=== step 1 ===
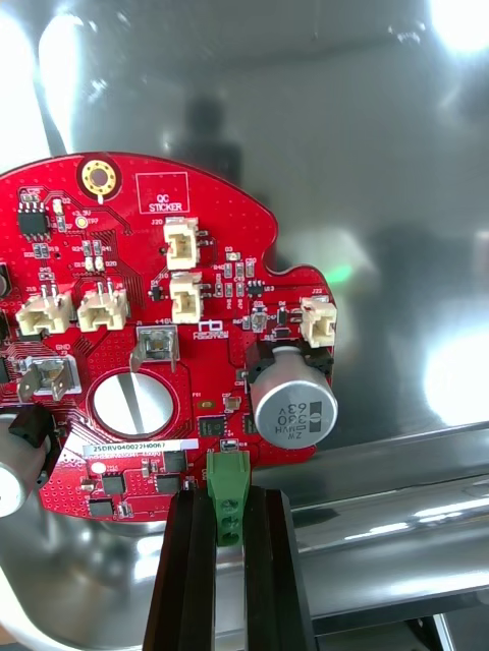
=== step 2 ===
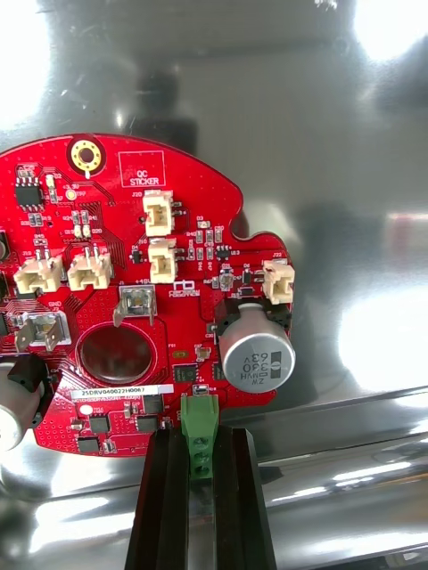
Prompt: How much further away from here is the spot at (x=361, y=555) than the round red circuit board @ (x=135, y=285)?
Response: around 42 mm

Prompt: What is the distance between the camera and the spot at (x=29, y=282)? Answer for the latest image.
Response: around 85 mm

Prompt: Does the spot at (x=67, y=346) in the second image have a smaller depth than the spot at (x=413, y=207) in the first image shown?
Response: yes

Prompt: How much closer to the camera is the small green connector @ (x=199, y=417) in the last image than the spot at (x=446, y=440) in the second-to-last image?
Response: 50 mm

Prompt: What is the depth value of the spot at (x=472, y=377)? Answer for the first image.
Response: around 142 mm

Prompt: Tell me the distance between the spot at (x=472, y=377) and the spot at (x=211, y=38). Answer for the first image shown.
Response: around 136 mm

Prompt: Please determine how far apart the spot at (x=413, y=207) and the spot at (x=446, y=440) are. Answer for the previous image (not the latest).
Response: around 92 mm

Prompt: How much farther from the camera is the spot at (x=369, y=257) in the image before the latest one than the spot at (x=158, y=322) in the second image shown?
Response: 25 mm

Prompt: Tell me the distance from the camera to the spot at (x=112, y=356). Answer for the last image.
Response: around 101 mm

